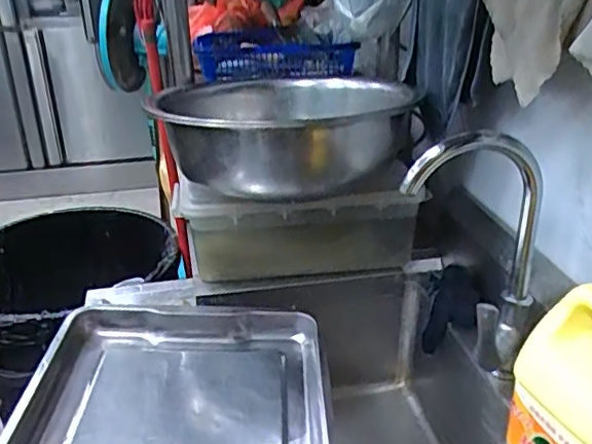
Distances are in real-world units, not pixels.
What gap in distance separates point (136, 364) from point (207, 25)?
3.019ft

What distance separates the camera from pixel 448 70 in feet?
3.206

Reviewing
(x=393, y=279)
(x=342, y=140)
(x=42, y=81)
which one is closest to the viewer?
(x=342, y=140)

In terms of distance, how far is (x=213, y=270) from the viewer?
44.49 inches

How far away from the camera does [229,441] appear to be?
2.656 ft

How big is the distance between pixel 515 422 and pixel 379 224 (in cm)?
50.2

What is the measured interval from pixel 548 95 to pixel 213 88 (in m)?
0.657

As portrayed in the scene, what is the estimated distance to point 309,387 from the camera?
0.933m

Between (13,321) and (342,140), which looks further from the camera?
(13,321)

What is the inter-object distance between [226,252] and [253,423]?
1.162ft

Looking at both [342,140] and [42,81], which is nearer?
[342,140]

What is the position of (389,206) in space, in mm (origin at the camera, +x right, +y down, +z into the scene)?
(163, -28, 1080)

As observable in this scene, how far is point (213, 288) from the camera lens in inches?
42.92

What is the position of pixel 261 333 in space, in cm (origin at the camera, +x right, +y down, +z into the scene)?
(-5.5, 17.8, 98.6)

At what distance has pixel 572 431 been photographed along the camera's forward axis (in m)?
0.570

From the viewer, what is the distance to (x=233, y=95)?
4.251 ft

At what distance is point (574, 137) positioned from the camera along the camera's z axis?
2.784 feet

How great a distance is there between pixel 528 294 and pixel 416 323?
332mm

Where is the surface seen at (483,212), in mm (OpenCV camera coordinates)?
(357, -19, 1174)

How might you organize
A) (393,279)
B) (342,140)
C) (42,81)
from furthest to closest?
1. (42,81)
2. (393,279)
3. (342,140)

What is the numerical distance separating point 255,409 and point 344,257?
0.351 m

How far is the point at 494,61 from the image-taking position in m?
0.871

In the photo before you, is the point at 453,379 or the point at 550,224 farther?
the point at 453,379
